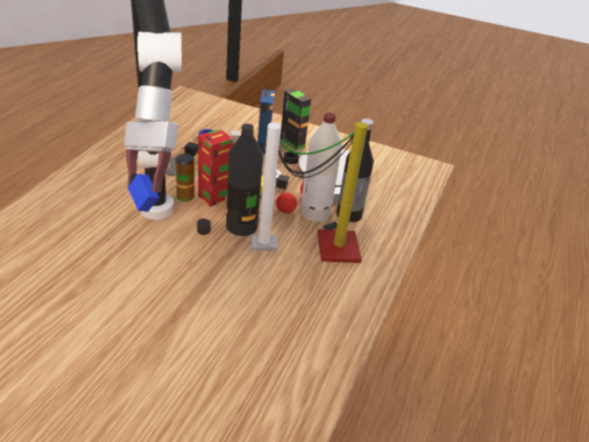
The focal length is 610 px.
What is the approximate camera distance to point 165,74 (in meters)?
1.119

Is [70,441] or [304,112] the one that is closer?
[70,441]

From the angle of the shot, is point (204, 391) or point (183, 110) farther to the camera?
point (183, 110)

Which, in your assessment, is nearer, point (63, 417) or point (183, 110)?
point (63, 417)

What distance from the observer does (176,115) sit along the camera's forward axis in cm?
213.0

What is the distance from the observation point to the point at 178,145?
77.72 inches

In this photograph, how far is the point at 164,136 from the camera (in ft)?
3.585

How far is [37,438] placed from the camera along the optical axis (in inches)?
43.69

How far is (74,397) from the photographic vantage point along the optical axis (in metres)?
1.187

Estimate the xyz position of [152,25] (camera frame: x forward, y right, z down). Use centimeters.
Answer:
(112.1, -26.6, -36.4)

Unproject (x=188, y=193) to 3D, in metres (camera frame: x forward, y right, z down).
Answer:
(1.716, -0.301, -0.079)

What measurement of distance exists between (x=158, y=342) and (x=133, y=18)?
69.5 cm

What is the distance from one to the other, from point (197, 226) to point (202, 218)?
0.098 ft

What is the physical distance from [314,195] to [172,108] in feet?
2.550

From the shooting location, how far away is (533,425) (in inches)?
87.35

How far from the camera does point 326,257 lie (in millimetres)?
1582

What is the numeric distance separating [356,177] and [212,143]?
401 millimetres
